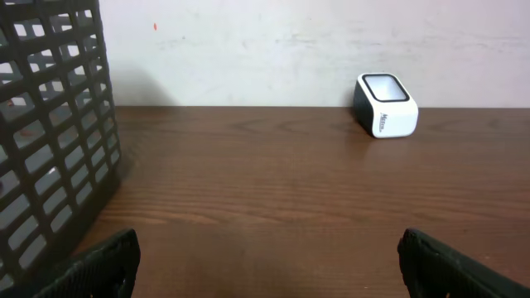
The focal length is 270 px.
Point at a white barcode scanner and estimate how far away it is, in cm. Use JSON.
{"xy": [385, 107], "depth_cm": 47.4}
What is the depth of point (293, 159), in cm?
43.4
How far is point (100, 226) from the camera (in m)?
0.311
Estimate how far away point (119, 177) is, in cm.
38.9
